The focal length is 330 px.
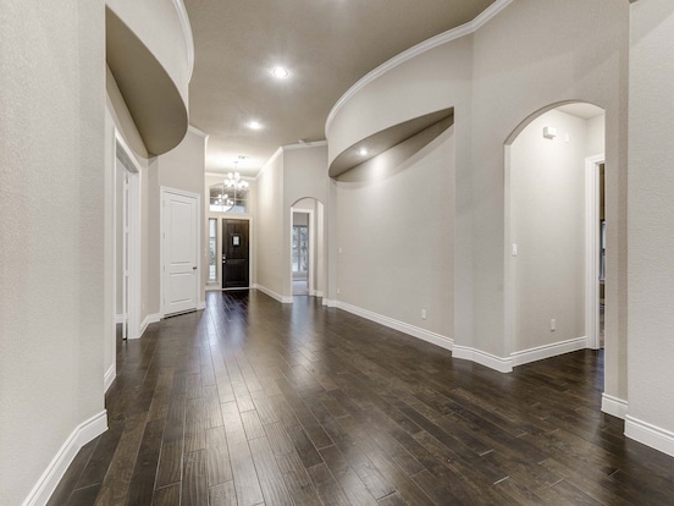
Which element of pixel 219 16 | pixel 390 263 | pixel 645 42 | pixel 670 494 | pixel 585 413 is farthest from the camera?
pixel 390 263

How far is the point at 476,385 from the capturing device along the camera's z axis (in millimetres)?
2884

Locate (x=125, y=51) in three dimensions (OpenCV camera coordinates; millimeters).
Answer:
(-1641, -1566, 2690)

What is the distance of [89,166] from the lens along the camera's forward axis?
7.05 ft

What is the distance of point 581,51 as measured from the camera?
246cm

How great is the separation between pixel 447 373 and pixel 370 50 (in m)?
3.74

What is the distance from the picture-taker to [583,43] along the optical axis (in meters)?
2.45

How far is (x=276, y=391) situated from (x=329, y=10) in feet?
11.8

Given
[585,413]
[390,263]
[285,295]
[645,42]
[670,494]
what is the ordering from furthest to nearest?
[285,295]
[390,263]
[585,413]
[645,42]
[670,494]

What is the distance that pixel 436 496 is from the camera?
62.5 inches

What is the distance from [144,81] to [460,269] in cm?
361

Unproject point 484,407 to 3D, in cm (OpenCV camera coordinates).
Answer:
(113, 118, 248)

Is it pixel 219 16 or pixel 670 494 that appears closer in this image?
pixel 670 494

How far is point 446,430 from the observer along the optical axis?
2172mm

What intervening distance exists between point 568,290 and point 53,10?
494 centimetres

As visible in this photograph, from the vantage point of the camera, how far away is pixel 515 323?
3.41 metres

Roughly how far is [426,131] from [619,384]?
3400mm

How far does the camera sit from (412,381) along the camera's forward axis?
3.01 m

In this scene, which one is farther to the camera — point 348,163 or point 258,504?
point 348,163

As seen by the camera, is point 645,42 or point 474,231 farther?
point 474,231

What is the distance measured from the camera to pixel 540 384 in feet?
9.46

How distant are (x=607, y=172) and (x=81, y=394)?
382cm

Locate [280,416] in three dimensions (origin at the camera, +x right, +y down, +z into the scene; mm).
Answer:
(-405, 1184, 2442)
